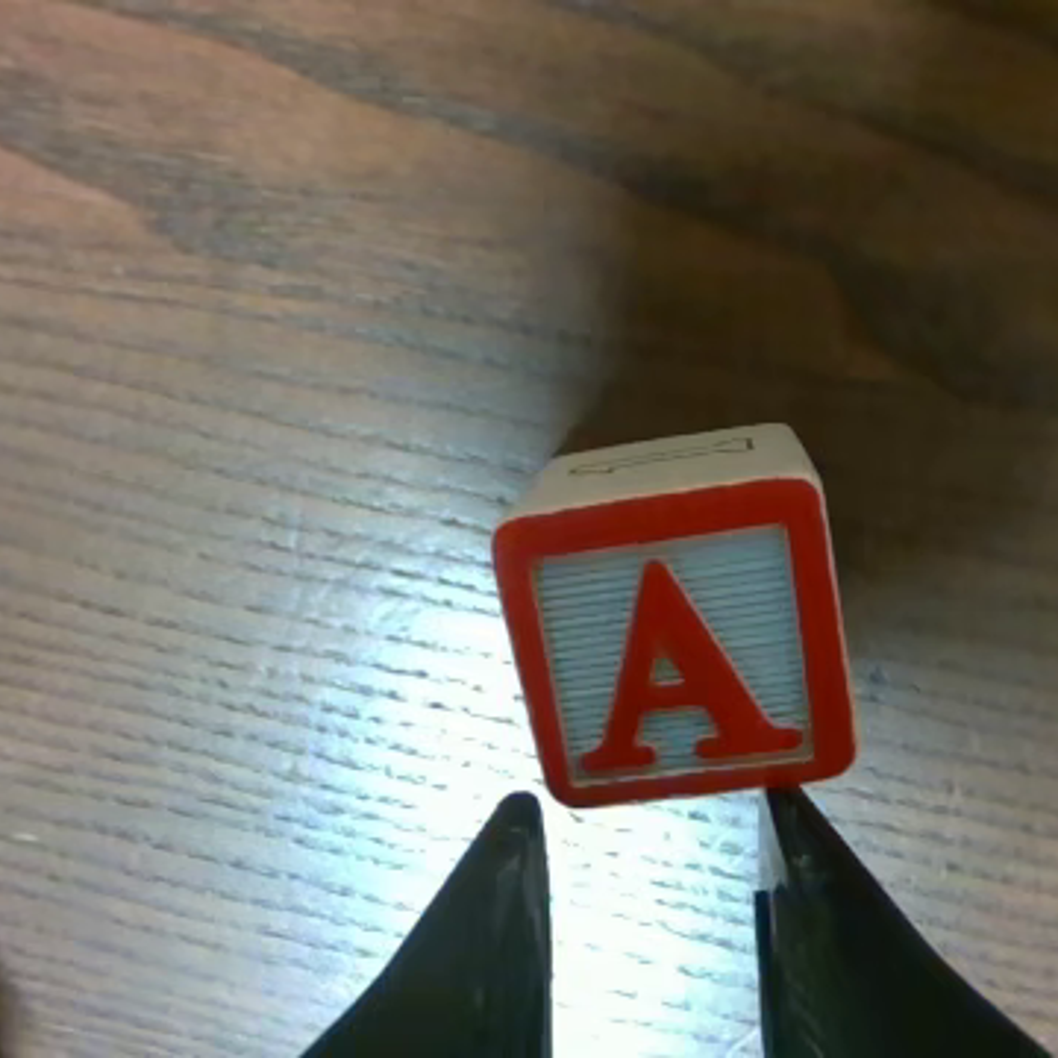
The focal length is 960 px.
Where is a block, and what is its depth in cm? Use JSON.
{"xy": [659, 542], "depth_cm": 8.0}
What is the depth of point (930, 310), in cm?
10.4
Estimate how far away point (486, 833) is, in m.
0.086
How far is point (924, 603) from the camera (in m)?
0.112
